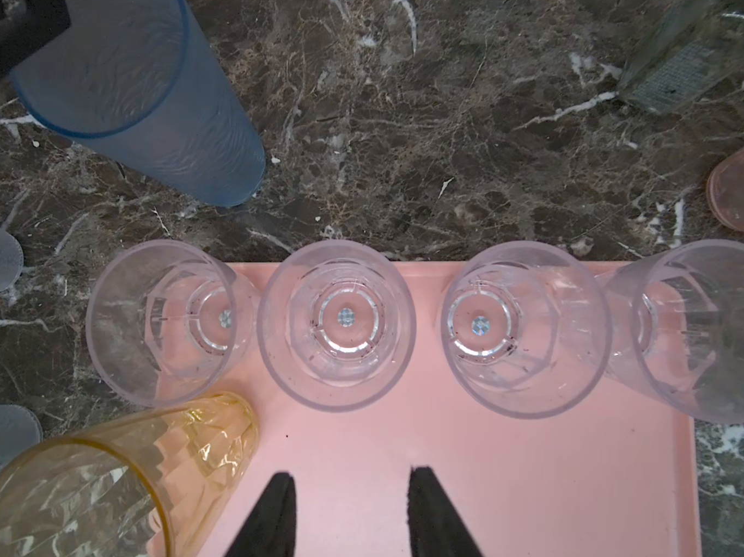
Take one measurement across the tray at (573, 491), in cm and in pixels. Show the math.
Real size ≈ 30.4 cm
Edges: (261, 436), (693, 436)
Size in pixels = 693 - 261 = 432 px
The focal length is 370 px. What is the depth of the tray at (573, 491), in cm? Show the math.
Depth = focal length * real size / size in pixels = 370 * 30.4 / 432 = 26.0 cm
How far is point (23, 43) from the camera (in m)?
0.144
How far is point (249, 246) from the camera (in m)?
0.293
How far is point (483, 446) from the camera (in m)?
0.267
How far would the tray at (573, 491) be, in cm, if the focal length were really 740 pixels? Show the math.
Depth = focal length * real size / size in pixels = 740 * 30.4 / 432 = 52.1 cm
